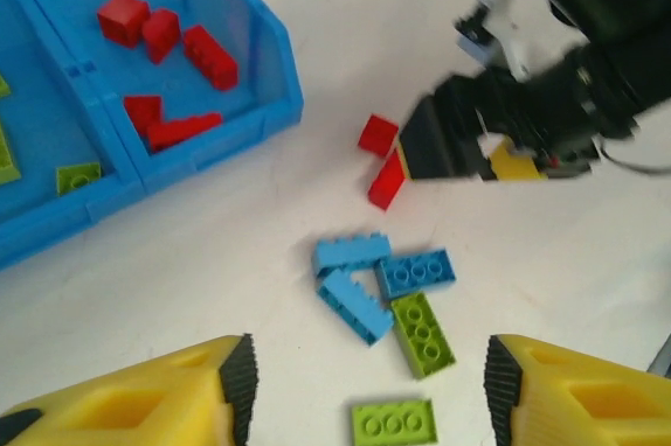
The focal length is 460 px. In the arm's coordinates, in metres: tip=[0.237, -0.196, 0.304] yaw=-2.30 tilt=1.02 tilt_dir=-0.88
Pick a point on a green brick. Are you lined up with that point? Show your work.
Green brick: at (421, 333)
Spot straight below the gripper: (280, 439)
Gap right in the image ~ 0.109 m
Gap up in the image ~ 0.078 m
Image right, in the arm's axes = (cos(yaw), sin(yaw)) = (cos(-2.30), sin(-2.30)) = (-0.666, -0.746)
Image up, in the arm's axes = (-sin(yaw), cos(yaw)) = (0.746, -0.666)
Move = gap right * image right + gap up * image up = 0.109 * (-0.666, -0.746) + 0.078 * (0.746, -0.666) = (-0.014, -0.133) m
Target = tip + move = (0.237, -0.196) + (-0.014, -0.133) = (0.223, -0.329) m
Length of the move = sqrt((-0.014)**2 + (-0.133)**2) = 0.134 m
Lined up (within 0.02 m)? 0.134 >= 0.02, so no
